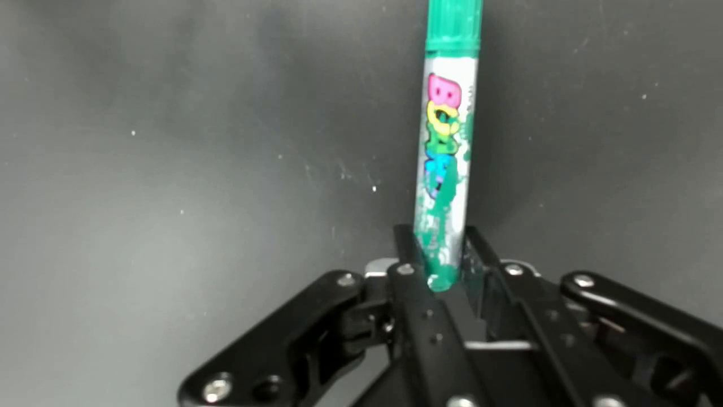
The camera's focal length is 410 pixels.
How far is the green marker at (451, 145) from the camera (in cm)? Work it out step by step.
Real size ≈ 1.8 cm
Edges: (419, 143), (470, 147)
Apparent size = √((470 − 419)² + (147 − 143)²) = 51 px
Depth = focal length × real size / apparent size = 410 × 1.8 / 51 = 14.5 cm
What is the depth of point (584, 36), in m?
0.15
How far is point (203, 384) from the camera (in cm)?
8.3
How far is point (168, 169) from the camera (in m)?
0.18
